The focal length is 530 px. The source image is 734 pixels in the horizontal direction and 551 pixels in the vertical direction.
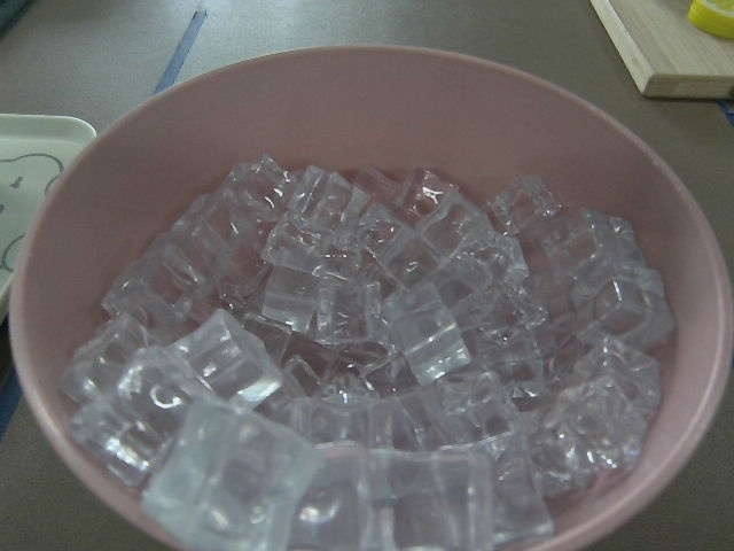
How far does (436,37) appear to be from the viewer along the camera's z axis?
1.409ft

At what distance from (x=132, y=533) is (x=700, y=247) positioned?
21.2 cm

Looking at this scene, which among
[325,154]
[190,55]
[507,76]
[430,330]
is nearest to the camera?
[430,330]

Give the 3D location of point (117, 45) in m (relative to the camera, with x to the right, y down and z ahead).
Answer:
(-0.193, -0.180, 0.411)

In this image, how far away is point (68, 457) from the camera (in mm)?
111

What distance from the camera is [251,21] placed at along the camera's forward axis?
1.445 feet

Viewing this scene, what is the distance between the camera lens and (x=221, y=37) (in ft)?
1.39

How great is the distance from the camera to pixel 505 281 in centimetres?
20.0

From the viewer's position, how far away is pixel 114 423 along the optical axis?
12.1cm

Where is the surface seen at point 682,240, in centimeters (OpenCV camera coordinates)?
(9.9, -1.2, 16.7)

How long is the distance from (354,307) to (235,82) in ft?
0.34

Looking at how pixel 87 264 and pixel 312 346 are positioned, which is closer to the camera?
pixel 87 264

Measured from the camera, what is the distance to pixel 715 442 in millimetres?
217

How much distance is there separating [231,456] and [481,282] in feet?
0.40

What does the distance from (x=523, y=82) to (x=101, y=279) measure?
0.564ft

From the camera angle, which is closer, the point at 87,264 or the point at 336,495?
the point at 336,495

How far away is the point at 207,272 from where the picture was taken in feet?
0.66

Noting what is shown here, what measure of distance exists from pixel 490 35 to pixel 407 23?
0.225 ft

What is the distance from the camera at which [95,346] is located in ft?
0.48

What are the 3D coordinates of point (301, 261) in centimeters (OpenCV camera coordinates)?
(-2.6, -0.7, 21.1)

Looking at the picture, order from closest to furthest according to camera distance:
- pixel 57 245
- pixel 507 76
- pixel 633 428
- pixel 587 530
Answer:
1. pixel 587 530
2. pixel 633 428
3. pixel 57 245
4. pixel 507 76

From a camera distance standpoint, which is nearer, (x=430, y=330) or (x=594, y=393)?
(x=594, y=393)

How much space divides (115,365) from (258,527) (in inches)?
2.71
